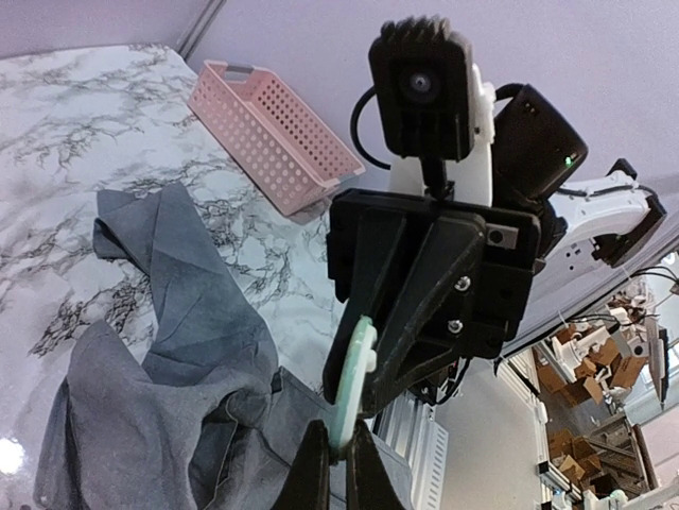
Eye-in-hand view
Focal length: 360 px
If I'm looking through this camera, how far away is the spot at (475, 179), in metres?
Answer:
It's about 0.152 metres away.
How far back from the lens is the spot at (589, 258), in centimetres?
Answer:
I'd say 40.2 centimetres.
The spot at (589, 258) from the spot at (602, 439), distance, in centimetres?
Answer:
Estimated: 346.1 centimetres.
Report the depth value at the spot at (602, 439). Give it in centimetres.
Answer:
244.6 centimetres, roughly.
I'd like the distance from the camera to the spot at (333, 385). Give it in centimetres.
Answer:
Depth: 10.4 centimetres.
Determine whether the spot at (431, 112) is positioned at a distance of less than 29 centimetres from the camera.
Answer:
yep
